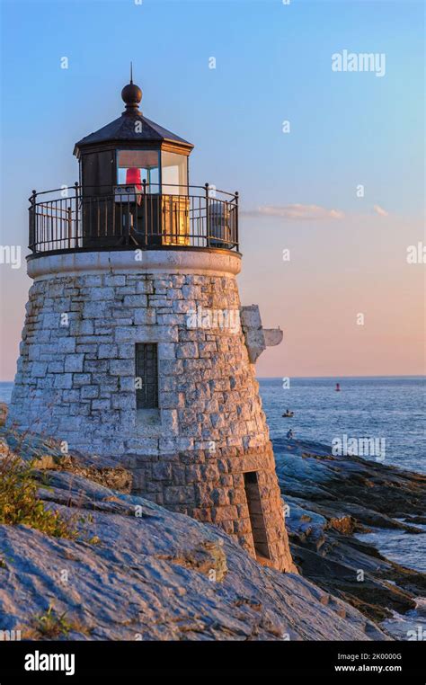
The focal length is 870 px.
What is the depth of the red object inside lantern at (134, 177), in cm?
1378.9
